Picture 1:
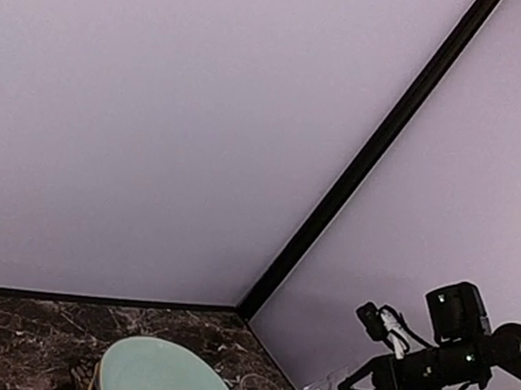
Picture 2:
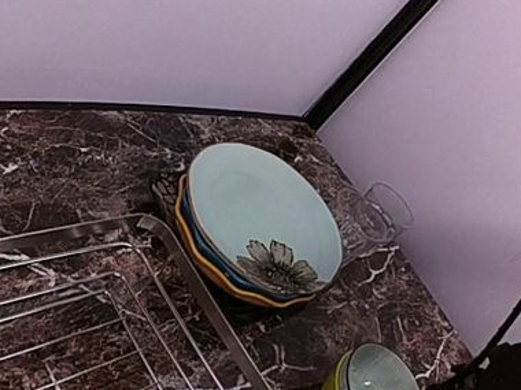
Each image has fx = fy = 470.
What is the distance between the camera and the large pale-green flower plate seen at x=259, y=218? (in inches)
20.1 inches
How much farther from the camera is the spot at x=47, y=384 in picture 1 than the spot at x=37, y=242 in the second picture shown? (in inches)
4.4 inches
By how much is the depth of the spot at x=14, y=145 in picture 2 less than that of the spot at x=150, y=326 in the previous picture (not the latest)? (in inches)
11.5 inches
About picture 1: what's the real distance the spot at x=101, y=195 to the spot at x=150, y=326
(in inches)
9.5 inches
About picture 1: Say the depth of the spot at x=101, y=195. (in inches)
24.9 inches
